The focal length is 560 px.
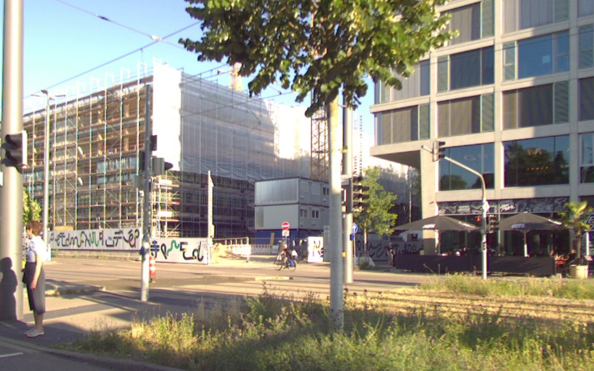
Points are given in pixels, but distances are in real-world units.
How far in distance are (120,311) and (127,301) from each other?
48.9 inches

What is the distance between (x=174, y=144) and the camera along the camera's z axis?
65.0 m

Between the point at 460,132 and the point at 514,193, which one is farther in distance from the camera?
the point at 460,132

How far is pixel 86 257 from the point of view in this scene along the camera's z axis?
5506cm

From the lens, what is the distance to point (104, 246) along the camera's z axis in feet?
173

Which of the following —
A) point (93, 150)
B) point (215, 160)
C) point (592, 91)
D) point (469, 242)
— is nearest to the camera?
point (592, 91)

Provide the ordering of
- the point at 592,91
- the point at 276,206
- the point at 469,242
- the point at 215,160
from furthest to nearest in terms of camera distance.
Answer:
the point at 215,160
the point at 276,206
the point at 469,242
the point at 592,91

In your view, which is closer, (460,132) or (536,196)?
(536,196)

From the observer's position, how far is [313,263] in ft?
154

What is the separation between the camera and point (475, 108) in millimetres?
40187

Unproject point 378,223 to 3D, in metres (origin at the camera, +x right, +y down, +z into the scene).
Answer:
(5.45, 2.59, 39.29)

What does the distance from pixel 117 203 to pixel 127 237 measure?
18.9m

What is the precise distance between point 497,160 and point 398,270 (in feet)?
32.5

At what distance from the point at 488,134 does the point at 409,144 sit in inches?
208

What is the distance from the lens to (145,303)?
11.1m

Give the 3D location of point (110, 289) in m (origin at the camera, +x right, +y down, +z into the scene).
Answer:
(-5.26, 2.83, 15.04)

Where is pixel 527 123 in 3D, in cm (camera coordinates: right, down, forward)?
(1436, -375, 3827)

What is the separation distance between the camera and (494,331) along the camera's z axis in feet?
24.1

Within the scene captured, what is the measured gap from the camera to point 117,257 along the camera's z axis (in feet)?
168

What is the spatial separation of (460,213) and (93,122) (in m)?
55.3

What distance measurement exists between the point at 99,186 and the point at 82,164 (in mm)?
4327

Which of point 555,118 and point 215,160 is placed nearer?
point 555,118

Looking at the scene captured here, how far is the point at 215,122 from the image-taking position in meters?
71.3
